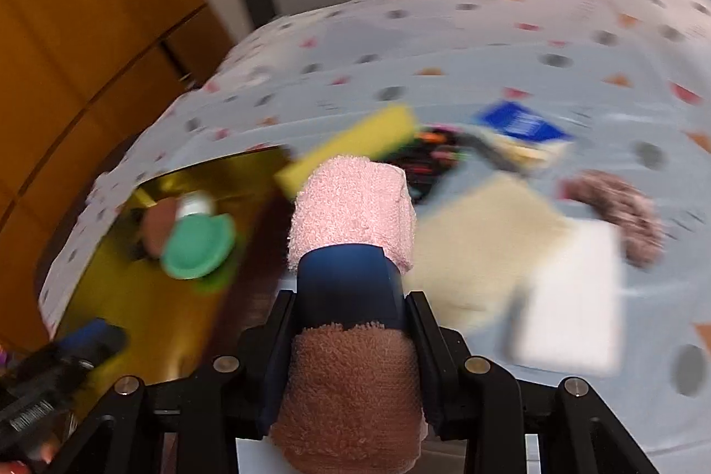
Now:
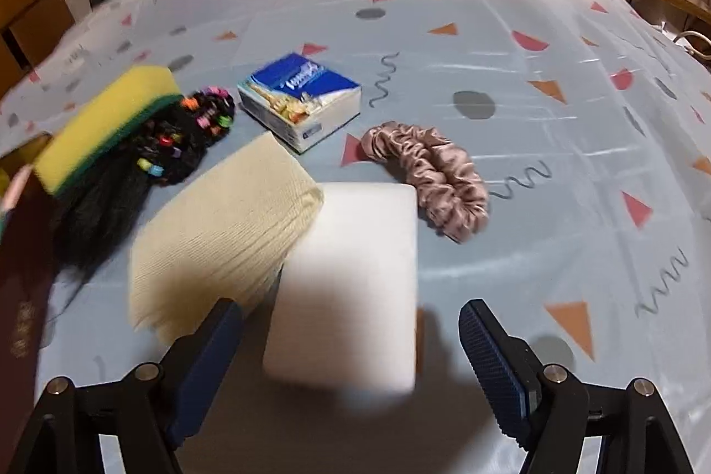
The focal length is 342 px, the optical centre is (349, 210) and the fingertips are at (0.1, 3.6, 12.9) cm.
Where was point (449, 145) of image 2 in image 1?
[638, 193]
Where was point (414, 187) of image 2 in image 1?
[617, 225]
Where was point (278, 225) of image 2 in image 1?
[533, 248]
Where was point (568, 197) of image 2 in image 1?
out of view
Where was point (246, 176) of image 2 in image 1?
[500, 208]
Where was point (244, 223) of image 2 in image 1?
[505, 244]
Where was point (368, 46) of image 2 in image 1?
[559, 93]
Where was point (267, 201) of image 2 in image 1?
[523, 228]
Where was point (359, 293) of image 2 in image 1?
[586, 302]
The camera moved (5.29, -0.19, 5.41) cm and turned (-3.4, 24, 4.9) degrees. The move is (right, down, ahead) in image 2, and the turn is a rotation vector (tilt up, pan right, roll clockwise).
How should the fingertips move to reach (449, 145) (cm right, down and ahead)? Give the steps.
Match in image 1: (638, 193)
Lens distortion: too large to triangulate
Estimated depth ≈ 17.3 cm
Right of the camera ≈ 5.3 cm
Down from the camera ≈ -3.4 cm
From the fingertips = (right, down, depth) - fingertips = (5.3, -3.4, 17.3) - (0.1, 3.6, 12.9) = (5.2, -7.0, 4.4) cm
Between the fingers? no
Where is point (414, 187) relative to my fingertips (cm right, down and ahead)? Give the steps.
Match in image 1: (617, 225)
Lens distortion: too large to triangulate
Estimated depth ≈ 16.7 cm
Right of the camera = (x - centre x) × depth / focal length = (414 - 349) × 16.7 / 342 = 3.2 cm
Down from the camera = (y - centre y) × depth / focal length = (187 - 210) × 16.7 / 342 = -1.1 cm
From the fingertips = (right, down, depth) - fingertips = (3.2, -1.1, 16.7) - (0.1, 3.6, 12.9) = (3.1, -4.7, 3.8) cm
Between the fingers? no
